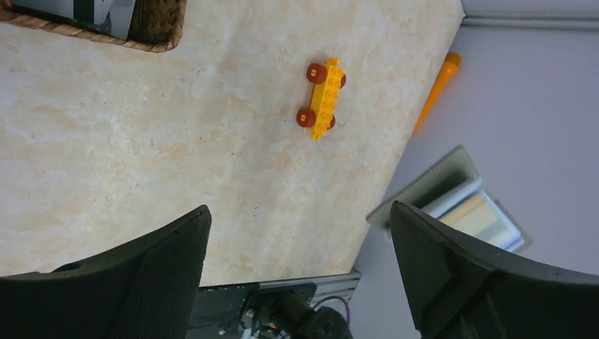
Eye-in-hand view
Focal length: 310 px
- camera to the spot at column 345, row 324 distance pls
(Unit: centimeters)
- 50.6cm
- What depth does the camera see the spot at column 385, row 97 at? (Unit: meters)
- 0.607m
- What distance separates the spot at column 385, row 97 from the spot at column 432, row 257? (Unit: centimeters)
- 54.7cm
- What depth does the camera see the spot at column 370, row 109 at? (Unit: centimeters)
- 58.6cm
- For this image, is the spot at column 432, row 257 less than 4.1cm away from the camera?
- No
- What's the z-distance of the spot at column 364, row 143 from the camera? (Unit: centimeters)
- 61.1cm
